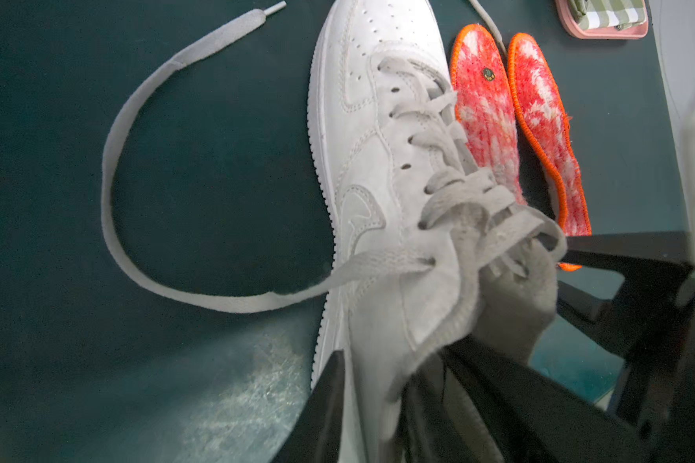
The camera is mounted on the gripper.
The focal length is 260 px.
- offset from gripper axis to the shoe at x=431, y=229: right: 2 centimetres; up: 4 centimetres
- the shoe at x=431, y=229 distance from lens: 9 centimetres
